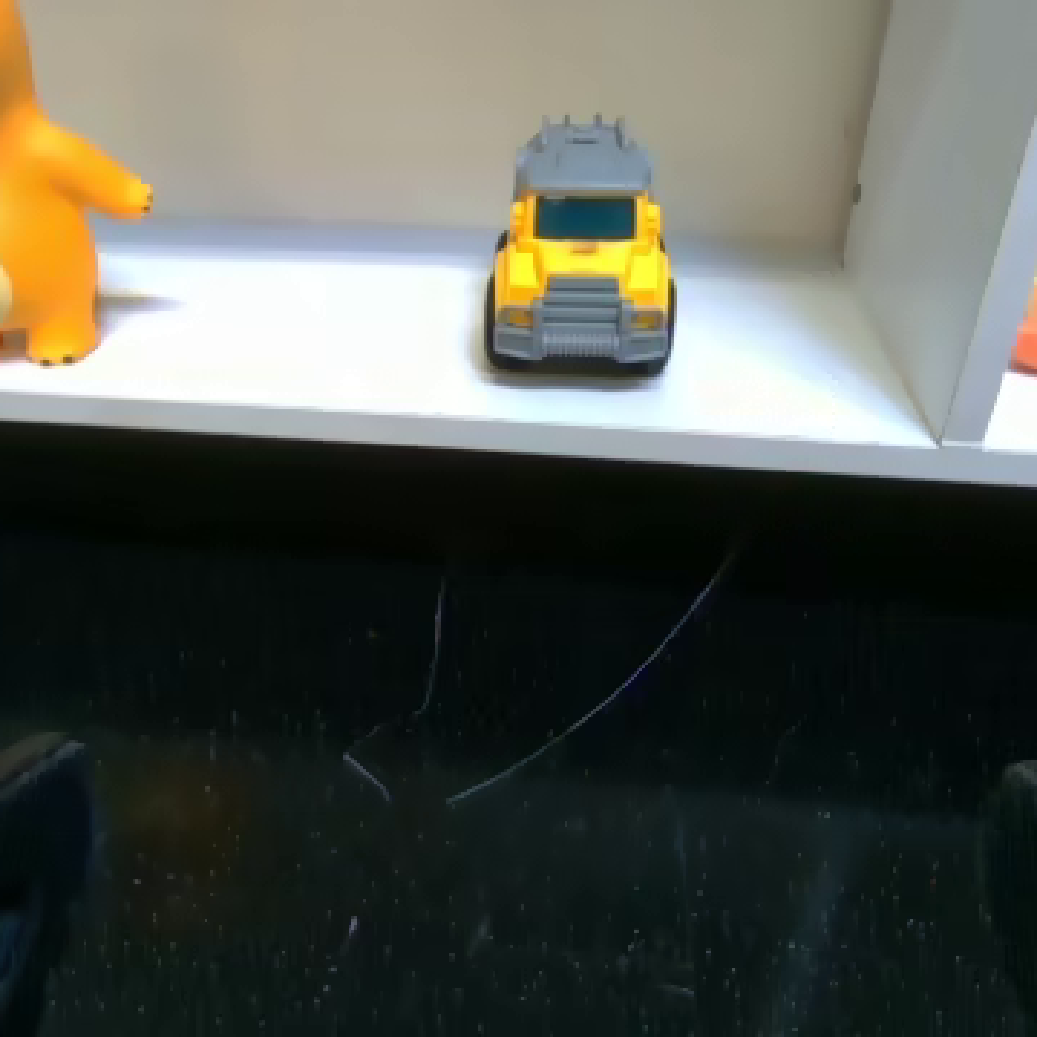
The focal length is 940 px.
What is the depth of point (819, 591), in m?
0.369
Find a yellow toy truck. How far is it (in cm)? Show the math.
Location: (583, 289)
Endpoints: (499, 241), (663, 247)
Size in the image = √((663 - 499)² + (247 - 241)²) = 164 px
Actual size ≈ 5.2 cm
Distance from the camera = focal length × actual size / size in the image = 940 × 5.2 / 164 = 29.8 cm
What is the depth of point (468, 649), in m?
0.342
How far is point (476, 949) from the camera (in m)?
0.245
